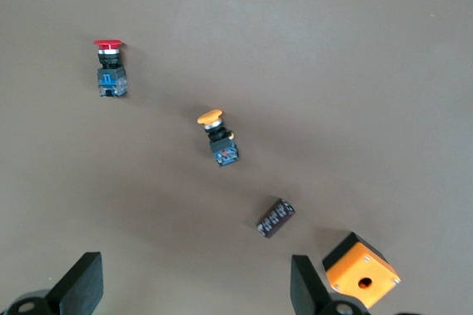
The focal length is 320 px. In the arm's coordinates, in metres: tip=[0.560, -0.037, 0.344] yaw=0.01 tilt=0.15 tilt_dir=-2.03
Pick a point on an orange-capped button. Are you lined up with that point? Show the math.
Orange-capped button: pixel (219, 138)
Spot straight below the gripper: (226, 131)
Gap right in the image: about -0.010 m
Gap up in the image: about -0.010 m
Image right, in the arm's axes = (cos(yaw), sin(yaw)) = (cos(0.01), sin(0.01)) = (1.000, 0.010)
Image up, in the arm's axes = (-sin(yaw), cos(yaw)) = (-0.010, 1.000)
Move = gap right * image right + gap up * image up = -0.010 * (1.000, 0.010) + (-0.010) * (-0.010, 1.000) = (-0.010, -0.010) m
Goal = tip + move = (0.560, -0.037) + (-0.010, -0.010) = (0.550, -0.047) m
Length of the move = sqrt((-0.010)^2 + (-0.010)^2) = 0.014 m
Lined up (within 0.02 m)? 0.014 < 0.02, so yes
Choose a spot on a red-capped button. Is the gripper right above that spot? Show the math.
Red-capped button: pixel (109, 69)
Spot straight below the gripper: (226, 131)
Gap right in the image: about -0.163 m
Gap up in the image: about 0.092 m
Image right, in the arm's axes = (cos(yaw), sin(yaw)) = (cos(0.01), sin(0.01)) = (1.000, 0.010)
Image up, in the arm's axes = (-sin(yaw), cos(yaw)) = (-0.010, 1.000)
Move = gap right * image right + gap up * image up = -0.163 * (1.000, 0.010) + 0.092 * (-0.010, 1.000) = (-0.164, 0.090) m
Goal = tip + move = (0.560, -0.037) + (-0.164, 0.090) = (0.396, 0.053) m
Length of the move = sqrt((-0.164)^2 + 0.090^2) = 0.187 m
Lined up (within 0.02 m)? 0.187 >= 0.02, so no
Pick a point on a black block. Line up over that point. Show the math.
Black block: pixel (275, 218)
Spot straight below the gripper: (226, 131)
Gap right in the image: about 0.077 m
Gap up in the image: about -0.140 m
Image right, in the arm's axes = (cos(yaw), sin(yaw)) = (cos(0.01), sin(0.01)) = (1.000, 0.010)
Image up, in the arm's axes = (-sin(yaw), cos(yaw)) = (-0.010, 1.000)
Move = gap right * image right + gap up * image up = 0.077 * (1.000, 0.010) + (-0.140) * (-0.010, 1.000) = (0.078, -0.139) m
Goal = tip + move = (0.560, -0.037) + (0.078, -0.139) = (0.638, -0.176) m
Length of the move = sqrt(0.078^2 + (-0.139)^2) = 0.159 m
Lined up before moving (within 0.02 m)? 0.159 >= 0.02, so no
